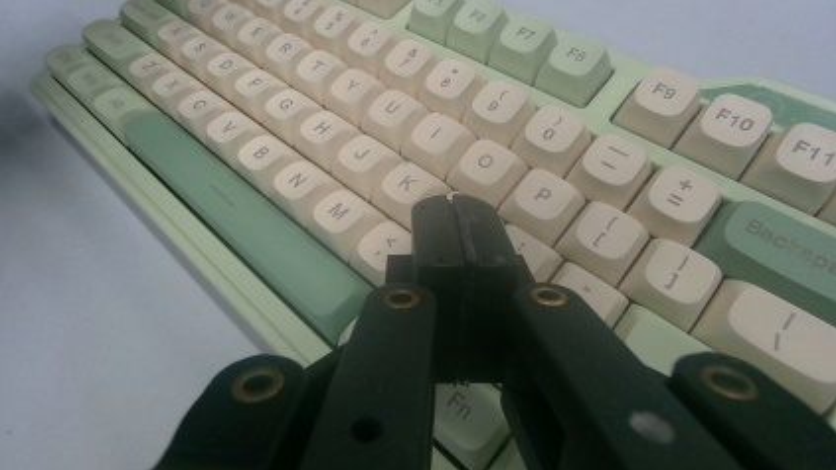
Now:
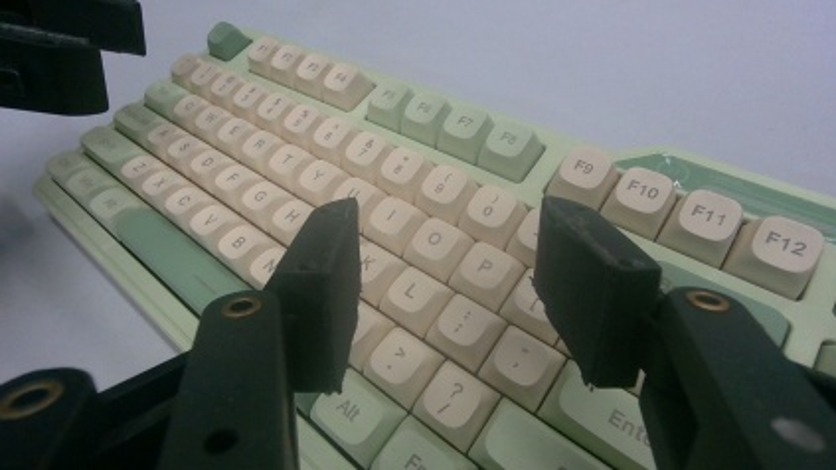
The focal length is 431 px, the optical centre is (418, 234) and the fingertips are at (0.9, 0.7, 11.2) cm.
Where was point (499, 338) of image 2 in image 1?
[554, 275]
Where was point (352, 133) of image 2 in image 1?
[392, 41]
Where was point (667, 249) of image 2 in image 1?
[752, 191]
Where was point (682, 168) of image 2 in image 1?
[777, 102]
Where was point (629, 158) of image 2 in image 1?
[716, 87]
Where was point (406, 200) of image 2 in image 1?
[452, 117]
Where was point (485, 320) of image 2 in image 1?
[540, 254]
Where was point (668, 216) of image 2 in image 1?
[758, 153]
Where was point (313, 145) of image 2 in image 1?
[346, 52]
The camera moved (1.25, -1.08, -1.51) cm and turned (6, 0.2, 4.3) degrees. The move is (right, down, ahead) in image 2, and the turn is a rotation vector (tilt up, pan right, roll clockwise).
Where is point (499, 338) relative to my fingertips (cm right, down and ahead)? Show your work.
Match in image 1: (554, 275)
Lens distortion: small
Corrected for the turn = (554, 275) rotated by (-6, -0.2, -4.3) degrees = (559, 311)
Parallax in x = 559 − 499 = 60 px
Pixels from centre = 559 − 418 = 141 px
Depth = (focal length × move right − pixels from centre × move ahead) / parallax = (431 × 1.25 − 141 × (-1.51)) / 60 = (538.75 − (-212.91)) / 60 = 751.66 / 60 = 12.5 cm
Right of the camera = (x − centre x) × depth / focal length = (499 − 418) × 12.5 / 431 = 2.3 cm
Down from the camera = (y − centre y) × depth / focal length = (338 − 234) × 12.5 / 431 = 3.0 cm
Offset = (right, down, depth) − fingertips = (2.3, 3.0, 12.5) − (0.9, 0.7, 11.2) = (1.4, 2.3, 1.3) cm
Is that point where the fingertips would close? no
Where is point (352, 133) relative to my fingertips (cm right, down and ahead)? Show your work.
Match in image 1: (392, 41)
Lens distortion: small
Corrected for the turn = (392, 41) rotated by (-6, -0.2, -4.3) degrees = (379, 95)
Parallax in y = 95 − 133 = -38 px
Pixels from centre = 95 − 234 = -139 px
Depth = (focal length × move down − pixels from centre × move ahead) / parallax = (431 × (-1.08) − (-139) × (-1.51)) / (-38) = (-465.48 − 209.89) / (-38) = -675.37 / (-38) = 17.8 cm
Right of the camera = (x − centre x) × depth / focal length = (352 − 418) × 17.8 / 431 = -2.7 cm
Down from the camera = (y − centre y) × depth / focal length = (133 − 234) × 17.8 / 431 = -4.2 cm
Offset = (right, down, depth) − fingertips = (-2.7, -4.2, 17.8) − (0.9, 0.7, 11.2) = (-3.6, -4.9, 6.6) cm
Is that point where the fingertips would close? no
